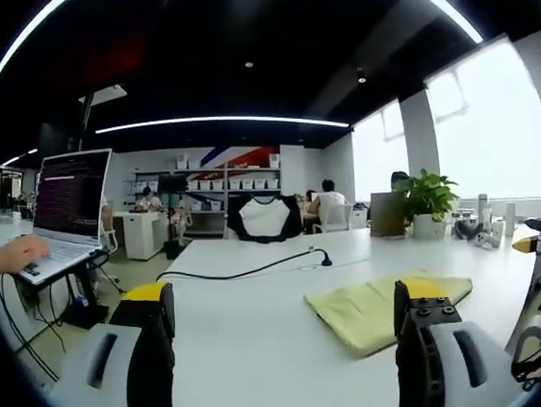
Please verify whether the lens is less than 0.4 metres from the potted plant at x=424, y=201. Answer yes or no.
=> no
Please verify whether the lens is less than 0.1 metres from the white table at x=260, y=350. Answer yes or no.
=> no
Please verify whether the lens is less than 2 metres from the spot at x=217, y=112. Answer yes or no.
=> no
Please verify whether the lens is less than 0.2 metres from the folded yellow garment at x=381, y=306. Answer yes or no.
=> no
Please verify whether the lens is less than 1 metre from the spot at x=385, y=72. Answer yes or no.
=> no
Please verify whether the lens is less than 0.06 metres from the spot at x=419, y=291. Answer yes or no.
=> no
